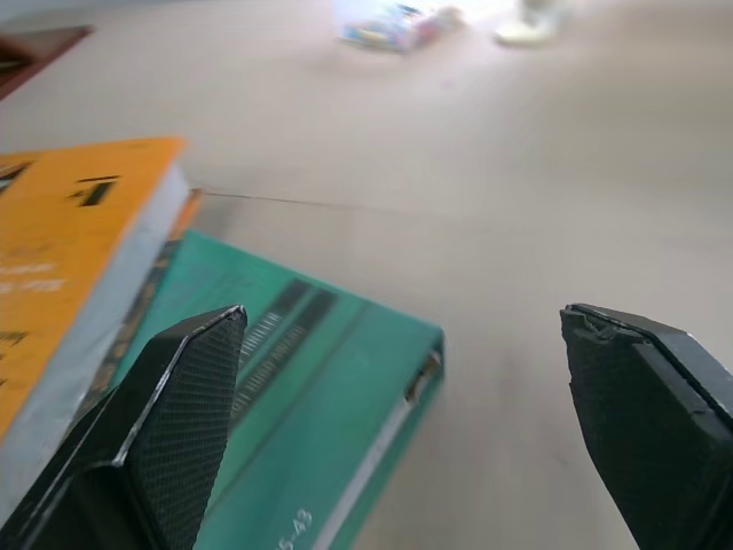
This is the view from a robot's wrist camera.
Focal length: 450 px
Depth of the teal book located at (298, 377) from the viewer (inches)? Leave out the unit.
5.8
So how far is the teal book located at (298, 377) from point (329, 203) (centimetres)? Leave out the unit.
12.0
